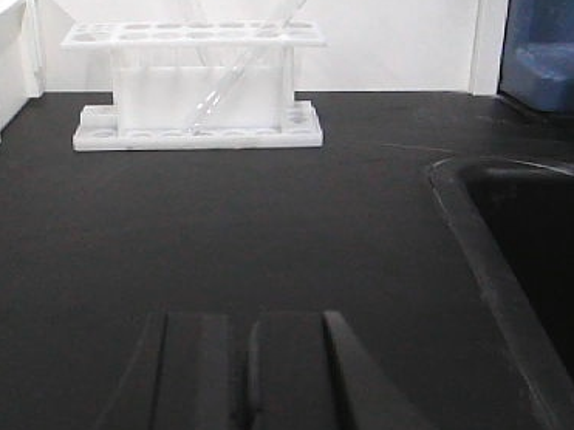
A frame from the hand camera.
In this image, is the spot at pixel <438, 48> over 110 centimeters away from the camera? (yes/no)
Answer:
no
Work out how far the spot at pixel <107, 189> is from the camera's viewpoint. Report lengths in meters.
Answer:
It's about 0.581 meters away.
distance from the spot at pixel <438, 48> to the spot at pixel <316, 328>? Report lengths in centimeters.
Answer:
I get 72.0 centimeters.
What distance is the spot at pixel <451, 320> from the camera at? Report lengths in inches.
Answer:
I'd say 17.0 inches.
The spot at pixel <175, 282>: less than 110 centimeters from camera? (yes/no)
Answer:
yes
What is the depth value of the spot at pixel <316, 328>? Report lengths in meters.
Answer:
I'd estimate 0.110 meters.
